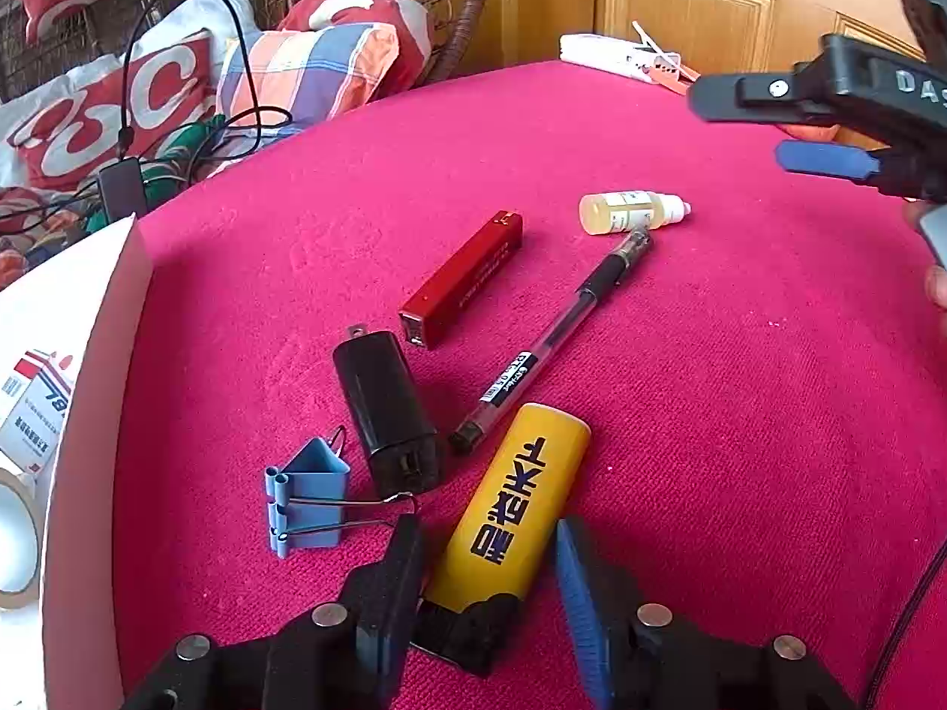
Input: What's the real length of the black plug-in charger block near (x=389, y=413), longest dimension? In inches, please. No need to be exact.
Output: 2 inches.
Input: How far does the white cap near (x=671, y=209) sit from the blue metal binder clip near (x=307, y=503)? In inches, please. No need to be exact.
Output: 8 inches.
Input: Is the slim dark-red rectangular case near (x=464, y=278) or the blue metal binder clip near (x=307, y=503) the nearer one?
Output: The blue metal binder clip.
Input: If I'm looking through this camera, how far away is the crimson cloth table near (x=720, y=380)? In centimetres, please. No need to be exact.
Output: 16 centimetres.
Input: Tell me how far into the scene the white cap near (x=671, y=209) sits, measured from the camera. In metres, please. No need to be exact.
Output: 0.20 metres.
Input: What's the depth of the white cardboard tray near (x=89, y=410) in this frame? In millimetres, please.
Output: 122 millimetres.
